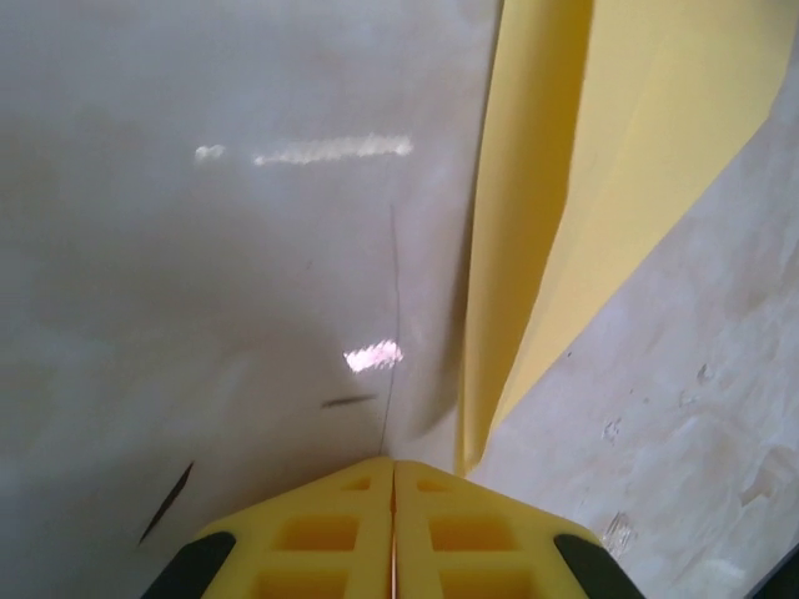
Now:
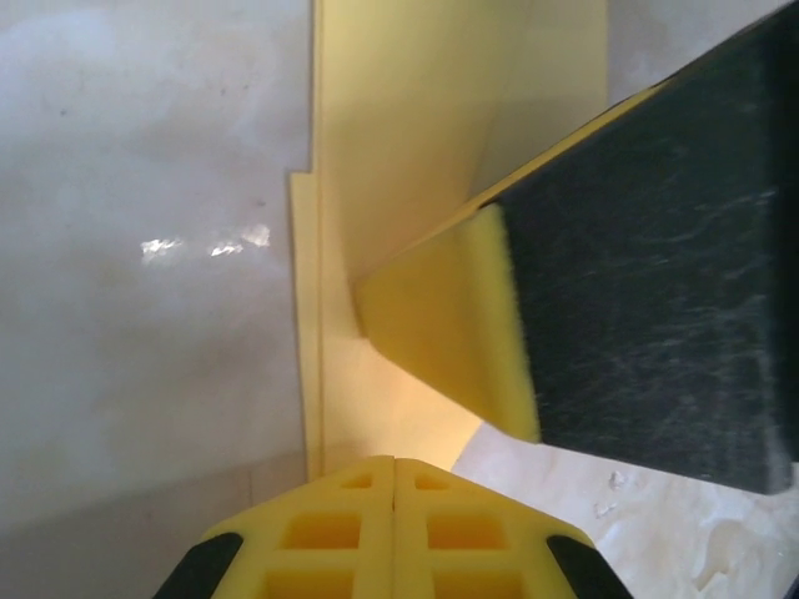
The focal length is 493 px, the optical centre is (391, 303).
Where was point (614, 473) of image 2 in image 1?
[705, 366]
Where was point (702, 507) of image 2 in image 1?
[767, 426]
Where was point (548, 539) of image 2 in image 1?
on the gripper
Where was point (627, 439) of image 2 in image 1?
moved
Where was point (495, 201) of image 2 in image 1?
moved
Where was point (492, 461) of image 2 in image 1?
[608, 314]
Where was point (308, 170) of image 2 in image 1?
moved
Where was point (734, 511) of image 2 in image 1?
[791, 439]
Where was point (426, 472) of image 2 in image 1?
on the gripper
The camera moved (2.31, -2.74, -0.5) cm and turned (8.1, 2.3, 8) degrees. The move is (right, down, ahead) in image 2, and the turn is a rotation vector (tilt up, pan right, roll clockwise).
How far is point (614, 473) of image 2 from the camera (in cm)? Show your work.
Same point in image 1: (705, 366)
Lens distortion: small
Corrected for the turn = (705, 366) rotated by (-8.1, -2.3, -8) degrees = (695, 392)
Parallax in x = 695 - 614 = 81 px
Pixels from centre = 695 - 391 = 304 px
Depth = (focal length * move right - pixels from centre * move ahead) / parallax = (493 * 2.31 - 304 * (-0.5)) / 81 = (1138.83 - (-152)) / 81 = 1290.83 / 81 = 15.9 cm
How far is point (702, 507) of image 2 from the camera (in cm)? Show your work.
Same point in image 1: (767, 426)
Lens distortion: small
Corrected for the turn = (767, 426) rotated by (-8.1, -2.3, -8) degrees = (768, 444)
Parallax in x = 768 - 702 = 66 px
Pixels from centre = 768 - 391 = 377 px
Depth = (focal length * move right - pixels from centre * move ahead) / parallax = (493 * 2.31 - 377 * (-0.5)) / 66 = (1138.83 - (-188.5)) / 66 = 1327.33 / 66 = 20.1 cm
